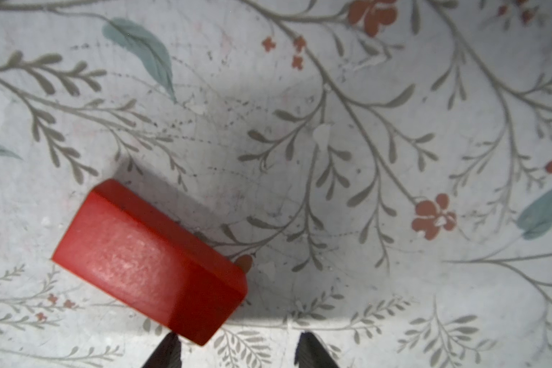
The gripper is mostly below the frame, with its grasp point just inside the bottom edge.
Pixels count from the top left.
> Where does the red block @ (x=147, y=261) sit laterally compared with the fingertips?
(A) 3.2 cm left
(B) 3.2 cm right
(A)
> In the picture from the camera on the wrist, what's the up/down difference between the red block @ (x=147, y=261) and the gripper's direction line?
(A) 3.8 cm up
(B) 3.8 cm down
(A)
